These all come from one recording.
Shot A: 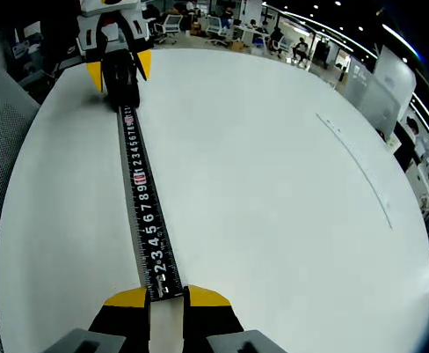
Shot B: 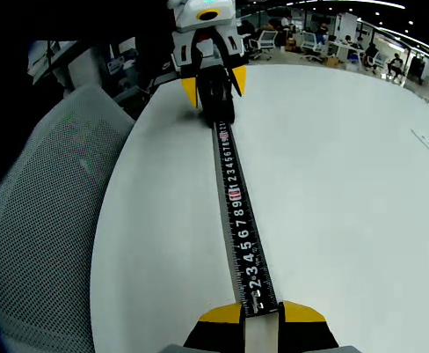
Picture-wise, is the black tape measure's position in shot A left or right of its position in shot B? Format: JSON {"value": "left"}
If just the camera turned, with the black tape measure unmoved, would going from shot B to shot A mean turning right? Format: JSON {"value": "yes"}
